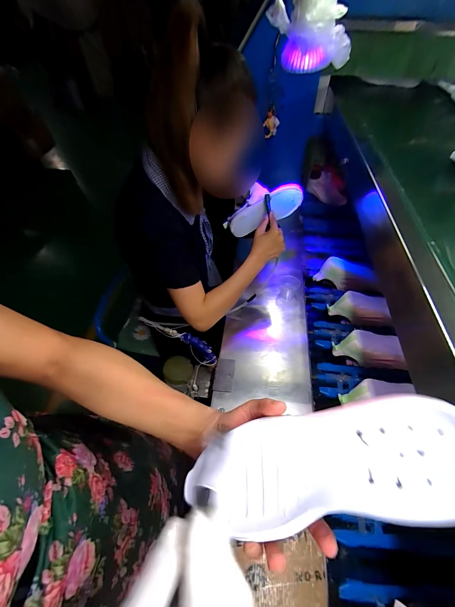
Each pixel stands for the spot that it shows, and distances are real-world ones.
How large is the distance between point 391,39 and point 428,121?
0.294 meters

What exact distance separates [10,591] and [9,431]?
0.104m

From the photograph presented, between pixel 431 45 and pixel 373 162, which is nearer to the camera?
pixel 431 45

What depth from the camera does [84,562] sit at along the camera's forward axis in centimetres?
27.9

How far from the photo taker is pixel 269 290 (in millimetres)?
791

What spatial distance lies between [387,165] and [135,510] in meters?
1.344

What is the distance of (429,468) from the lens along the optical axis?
0.564 ft

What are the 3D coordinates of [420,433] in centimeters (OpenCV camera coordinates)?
(14.6, 9.8, 18.3)

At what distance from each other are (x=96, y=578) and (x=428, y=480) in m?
0.363

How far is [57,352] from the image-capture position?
314 millimetres

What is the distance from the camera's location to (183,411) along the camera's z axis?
30.7cm

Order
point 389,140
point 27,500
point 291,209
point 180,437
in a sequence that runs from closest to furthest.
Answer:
point 27,500 → point 180,437 → point 291,209 → point 389,140

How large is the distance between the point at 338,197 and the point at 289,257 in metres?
0.475

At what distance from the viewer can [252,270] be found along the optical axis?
2.129 ft

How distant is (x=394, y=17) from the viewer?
710mm

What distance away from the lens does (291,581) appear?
0.404 meters

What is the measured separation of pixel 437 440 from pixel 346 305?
22.62 inches

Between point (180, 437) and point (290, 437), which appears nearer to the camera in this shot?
point (290, 437)

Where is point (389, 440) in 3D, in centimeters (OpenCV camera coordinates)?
(12.8, 10.8, 19.2)

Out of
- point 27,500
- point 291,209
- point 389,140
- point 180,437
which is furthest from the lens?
point 389,140

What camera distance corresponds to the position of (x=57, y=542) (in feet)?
0.855

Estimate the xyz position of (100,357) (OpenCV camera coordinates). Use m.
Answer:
(-0.151, 0.067, 0.329)

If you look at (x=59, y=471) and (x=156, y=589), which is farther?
(x=59, y=471)
